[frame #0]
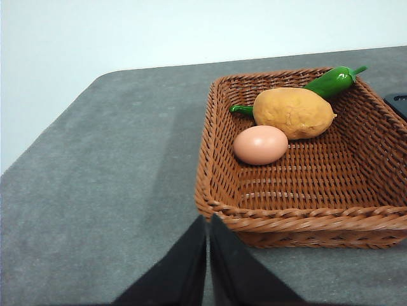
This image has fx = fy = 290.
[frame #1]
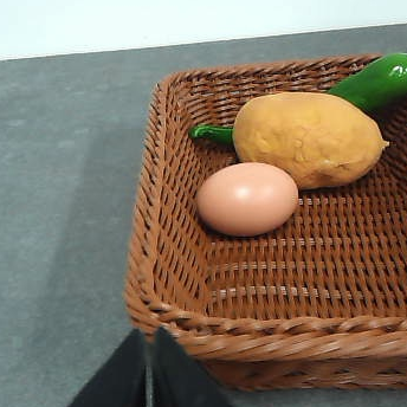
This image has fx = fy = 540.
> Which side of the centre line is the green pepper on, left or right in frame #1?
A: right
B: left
A
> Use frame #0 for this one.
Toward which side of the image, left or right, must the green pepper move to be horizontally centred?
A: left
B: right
A
